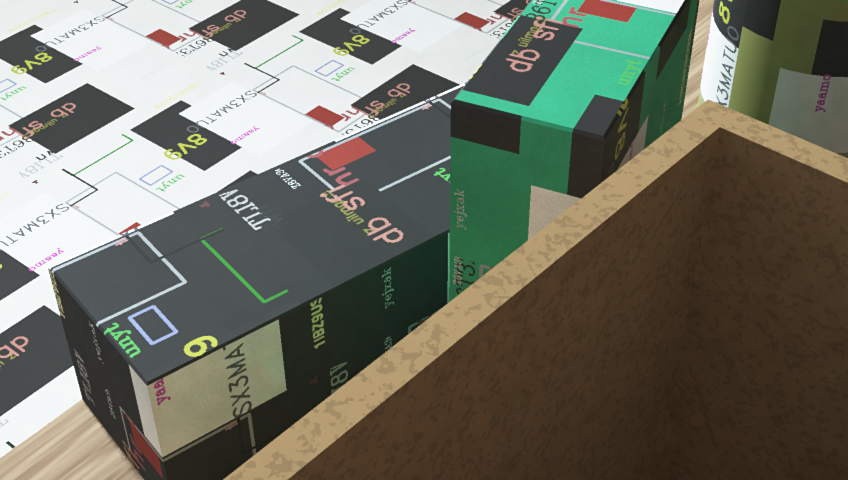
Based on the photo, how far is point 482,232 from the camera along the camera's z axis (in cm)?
34.6

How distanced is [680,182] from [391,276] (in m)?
0.15

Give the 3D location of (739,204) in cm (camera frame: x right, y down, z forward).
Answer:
(8.1, -0.9, 32.5)

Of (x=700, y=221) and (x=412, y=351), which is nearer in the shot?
(x=412, y=351)

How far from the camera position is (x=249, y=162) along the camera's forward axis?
6.251ft

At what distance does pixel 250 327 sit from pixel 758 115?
7.69 inches

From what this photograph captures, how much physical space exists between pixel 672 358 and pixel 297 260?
137 millimetres

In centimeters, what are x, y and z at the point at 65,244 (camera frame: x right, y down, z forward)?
(-50.0, 0.6, 176.1)

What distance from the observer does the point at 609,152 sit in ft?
1.04

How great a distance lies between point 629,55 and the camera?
339 mm

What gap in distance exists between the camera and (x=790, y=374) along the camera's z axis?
0.34 meters

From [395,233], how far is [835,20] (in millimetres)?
165

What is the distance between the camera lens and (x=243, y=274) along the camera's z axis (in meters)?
0.43

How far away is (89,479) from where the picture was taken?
448 millimetres

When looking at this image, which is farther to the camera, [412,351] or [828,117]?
[828,117]

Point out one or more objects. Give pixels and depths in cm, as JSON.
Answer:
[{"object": "box", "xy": [261, 296], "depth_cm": 42.0}]

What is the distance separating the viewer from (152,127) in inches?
77.85
